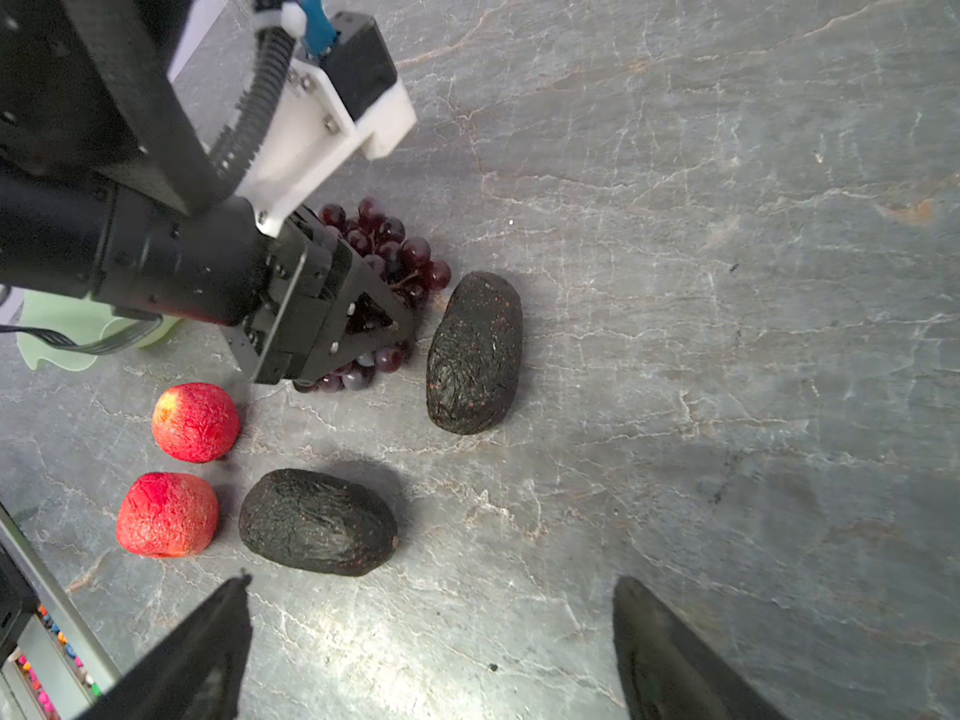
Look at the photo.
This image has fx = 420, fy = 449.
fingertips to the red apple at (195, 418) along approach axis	17.5 centimeters
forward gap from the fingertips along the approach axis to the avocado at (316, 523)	9.4 centimeters
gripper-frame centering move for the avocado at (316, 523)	5.4 centimeters to the left, 7.6 centimeters down
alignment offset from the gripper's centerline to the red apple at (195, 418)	15.3 centimeters to the left, 7.1 centimeters down
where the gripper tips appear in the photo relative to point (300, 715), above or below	above
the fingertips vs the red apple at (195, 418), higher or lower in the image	lower
